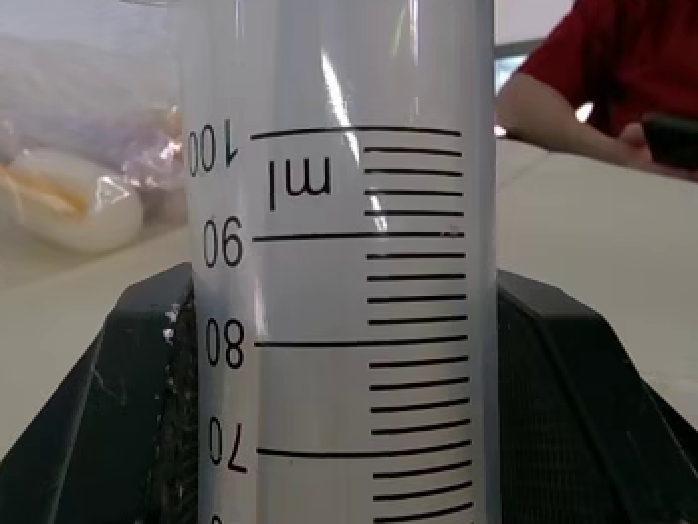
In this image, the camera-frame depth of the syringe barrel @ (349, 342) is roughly 7.7 cm.
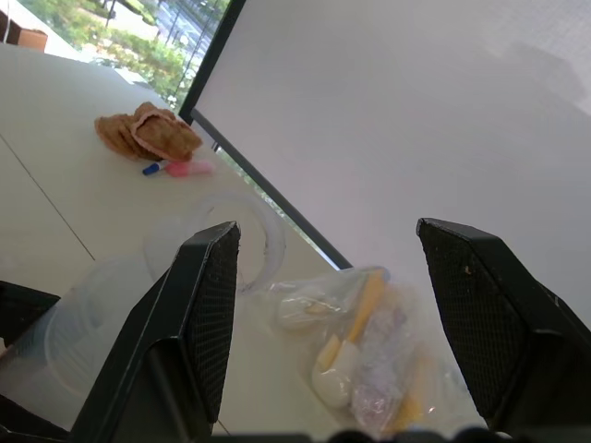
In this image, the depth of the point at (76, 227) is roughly 43.4 cm.
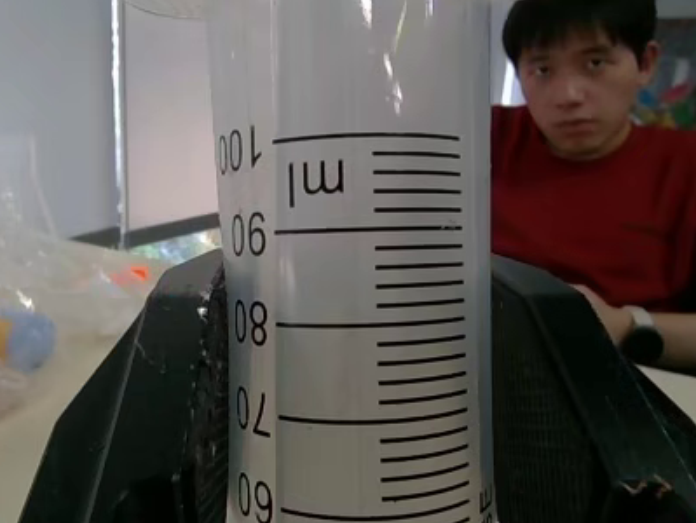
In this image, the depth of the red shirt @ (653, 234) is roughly 97.7 cm.
